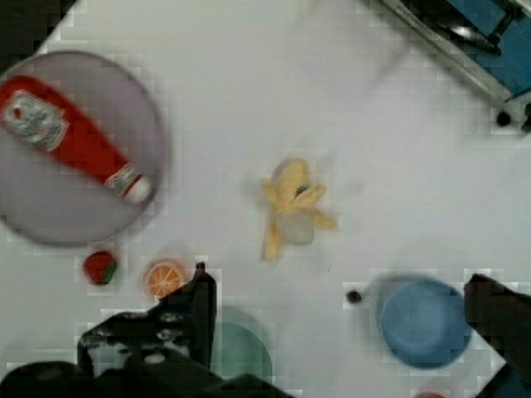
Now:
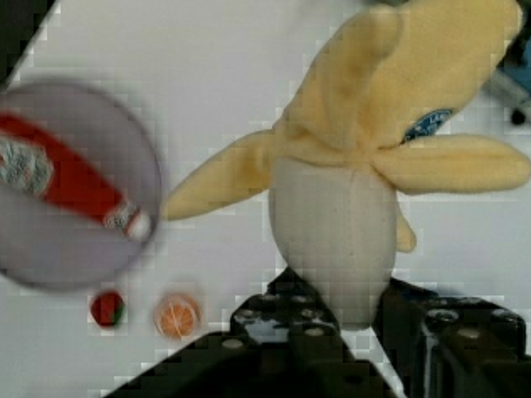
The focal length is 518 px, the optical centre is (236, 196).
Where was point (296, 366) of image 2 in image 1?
on the gripper
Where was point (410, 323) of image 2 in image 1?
on the gripper
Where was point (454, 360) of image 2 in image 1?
on the gripper
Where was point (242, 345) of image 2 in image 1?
on the gripper
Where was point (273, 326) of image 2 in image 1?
on the gripper
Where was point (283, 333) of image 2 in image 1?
on the gripper
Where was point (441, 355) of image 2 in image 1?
on the gripper
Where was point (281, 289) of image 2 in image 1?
on the gripper
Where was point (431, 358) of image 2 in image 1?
on the gripper
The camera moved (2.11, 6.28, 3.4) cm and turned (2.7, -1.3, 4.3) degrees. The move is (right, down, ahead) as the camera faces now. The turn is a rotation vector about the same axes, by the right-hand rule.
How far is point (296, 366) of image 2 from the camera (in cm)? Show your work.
Match in image 1: it moves with the camera, so can't triangulate
Depth ≈ 9.1 cm
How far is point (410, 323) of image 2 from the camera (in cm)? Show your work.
Match in image 1: it moves with the camera, so can't triangulate
Depth ≈ 13.9 cm
